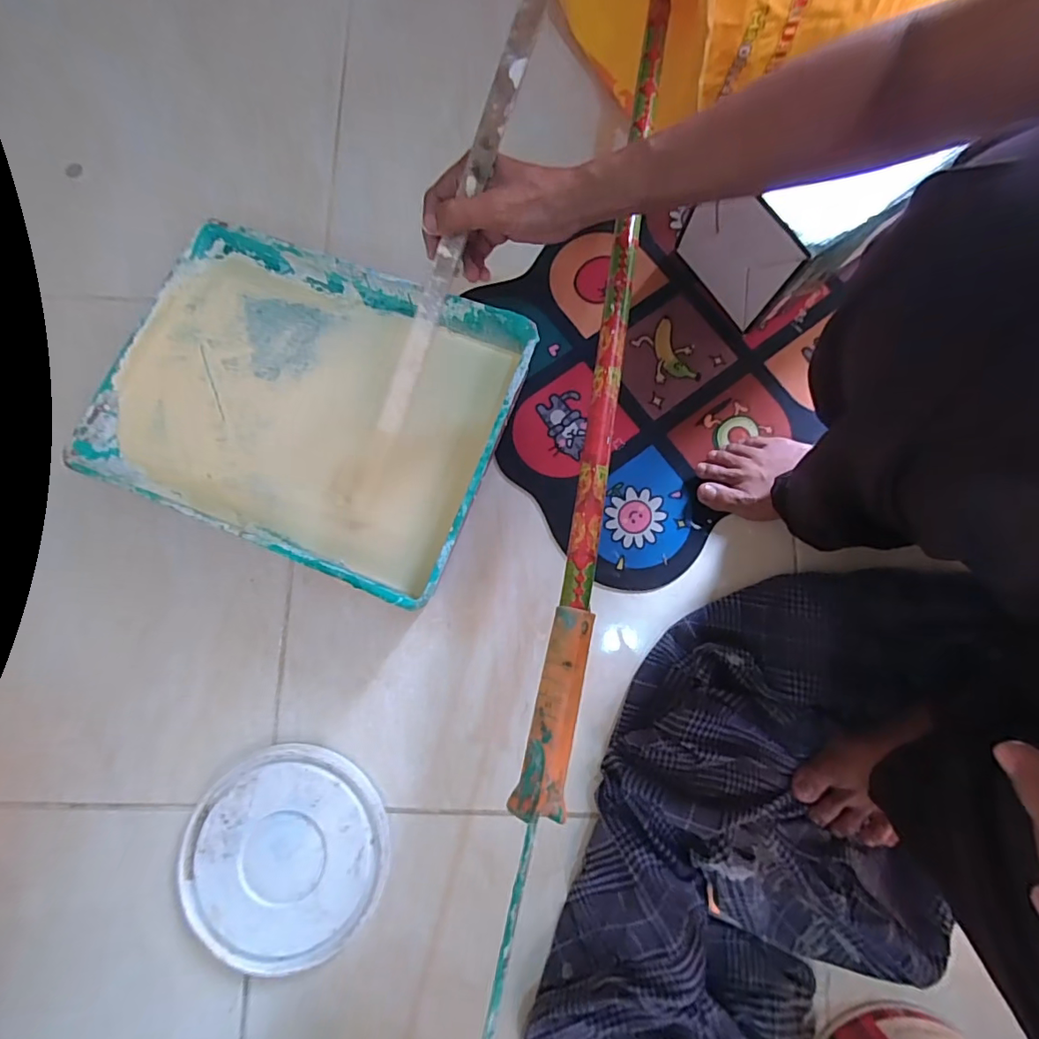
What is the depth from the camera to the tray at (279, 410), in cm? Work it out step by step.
Edge pixels: (130, 336), (481, 484)
Real size across the view ≈ 36.3 cm
Apparent size = √((481 − 130)² + (484 − 336)²) = 381 px
Focal length ≈ 510 px
Distance from the camera = focal length × real size / apparent size = 510 × 36.3 / 381 = 48.6 cm
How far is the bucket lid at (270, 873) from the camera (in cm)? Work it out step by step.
Edge pixels: (283, 743), (283, 976)
Real size across the view ≈ 20.5 cm
Apparent size = 976 − 743 = 233 px
Distance from the camera = focal length × real size / apparent size = 510 × 20.5 / 233 = 44.9 cm
